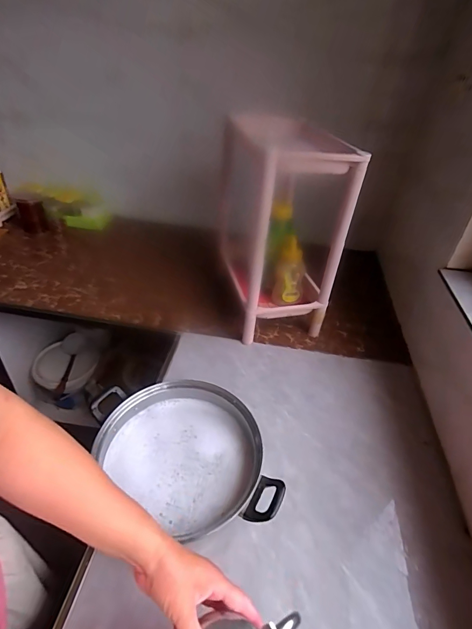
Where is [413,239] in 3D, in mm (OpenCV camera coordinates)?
(688, -293, 1314)

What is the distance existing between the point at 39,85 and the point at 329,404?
4.408 feet

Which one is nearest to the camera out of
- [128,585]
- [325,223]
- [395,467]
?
[128,585]

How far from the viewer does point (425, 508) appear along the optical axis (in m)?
0.612

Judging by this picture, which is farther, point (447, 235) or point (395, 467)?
point (447, 235)

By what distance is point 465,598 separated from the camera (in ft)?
1.694

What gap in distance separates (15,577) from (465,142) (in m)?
1.412

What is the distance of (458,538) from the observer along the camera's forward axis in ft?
1.887

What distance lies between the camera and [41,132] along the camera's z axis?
124.8cm

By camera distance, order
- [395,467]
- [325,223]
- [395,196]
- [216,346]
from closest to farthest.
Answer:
[395,467] → [216,346] → [325,223] → [395,196]

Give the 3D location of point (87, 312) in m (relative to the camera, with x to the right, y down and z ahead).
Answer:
(-0.398, -0.008, 0.961)

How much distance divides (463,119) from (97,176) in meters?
1.218

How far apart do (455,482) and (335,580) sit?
29.2cm

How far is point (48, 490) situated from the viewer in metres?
0.354

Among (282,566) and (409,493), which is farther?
(409,493)

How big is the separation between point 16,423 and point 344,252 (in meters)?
1.253

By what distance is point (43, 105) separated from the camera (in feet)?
3.918

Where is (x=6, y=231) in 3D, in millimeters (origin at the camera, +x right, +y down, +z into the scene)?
(-830, -305, 1287)

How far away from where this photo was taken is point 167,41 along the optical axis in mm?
943

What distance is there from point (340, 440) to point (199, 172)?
2.933ft

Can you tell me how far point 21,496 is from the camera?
35.7cm

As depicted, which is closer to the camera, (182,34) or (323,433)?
(323,433)

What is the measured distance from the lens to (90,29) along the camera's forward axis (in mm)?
1006
